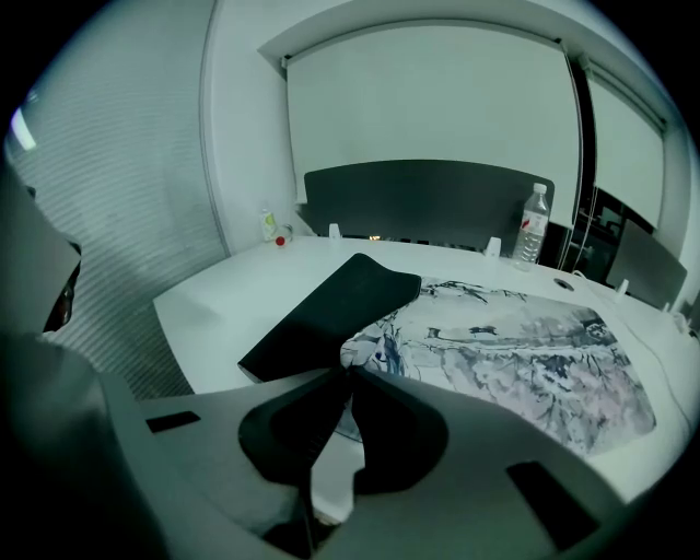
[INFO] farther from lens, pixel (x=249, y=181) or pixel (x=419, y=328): Pixel (x=249, y=181).
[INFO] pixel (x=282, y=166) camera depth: 699 mm.
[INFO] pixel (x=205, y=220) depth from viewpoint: 483 mm.
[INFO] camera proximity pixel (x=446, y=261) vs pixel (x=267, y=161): Pixel (x=446, y=261).
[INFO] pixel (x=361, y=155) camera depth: 578 mm.
